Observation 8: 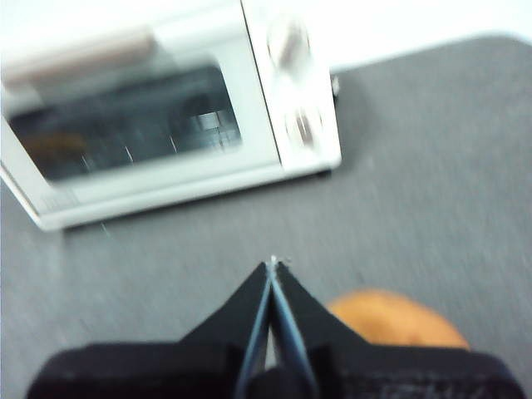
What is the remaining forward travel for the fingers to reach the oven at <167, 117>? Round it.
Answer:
25 cm from the fingertips.
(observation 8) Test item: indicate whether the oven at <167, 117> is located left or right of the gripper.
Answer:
The oven at <167, 117>? left.
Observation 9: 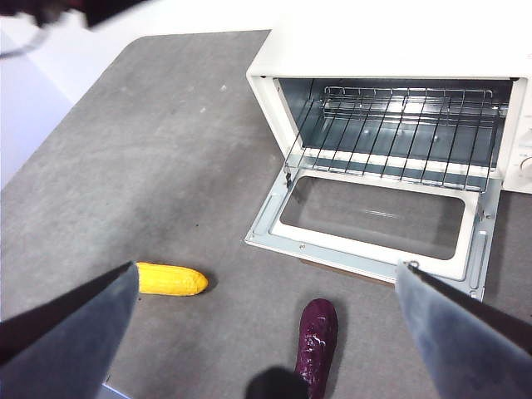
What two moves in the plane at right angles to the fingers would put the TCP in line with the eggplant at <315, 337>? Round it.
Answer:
Approximately 5 cm right and 22 cm down.
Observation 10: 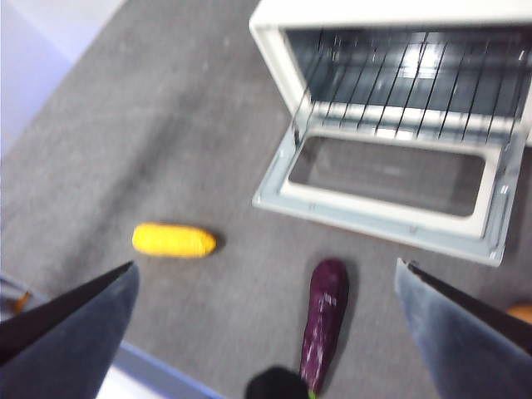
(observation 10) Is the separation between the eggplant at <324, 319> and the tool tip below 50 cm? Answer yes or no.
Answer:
Yes
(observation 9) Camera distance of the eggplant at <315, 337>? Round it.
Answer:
Depth: 41 cm.
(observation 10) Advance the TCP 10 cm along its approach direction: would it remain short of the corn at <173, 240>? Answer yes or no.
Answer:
Yes
